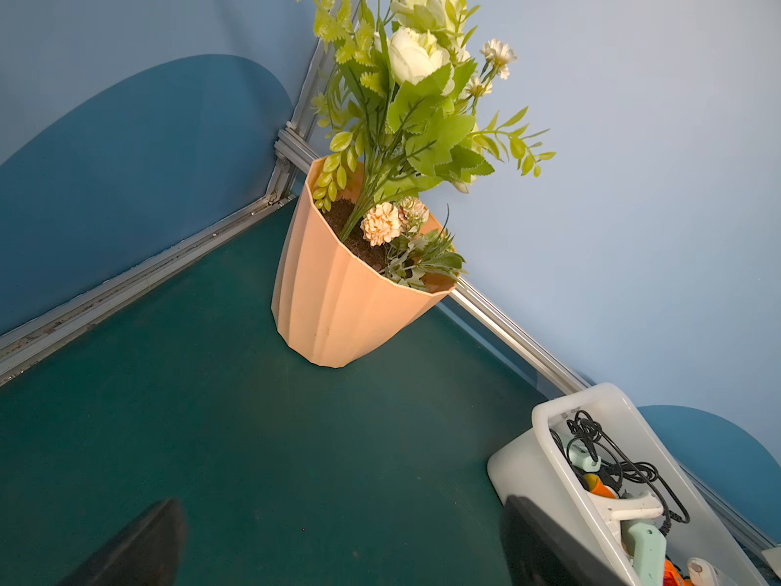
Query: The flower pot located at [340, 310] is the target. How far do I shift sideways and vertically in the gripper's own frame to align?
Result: 0.5 centimeters to the left / 5.4 centimeters down
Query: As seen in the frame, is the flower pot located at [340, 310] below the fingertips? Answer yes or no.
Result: No
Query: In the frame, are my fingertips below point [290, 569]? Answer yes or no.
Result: No
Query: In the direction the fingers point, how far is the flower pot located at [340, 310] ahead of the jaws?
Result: 22.9 centimeters
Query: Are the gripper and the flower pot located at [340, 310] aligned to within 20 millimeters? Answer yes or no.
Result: No
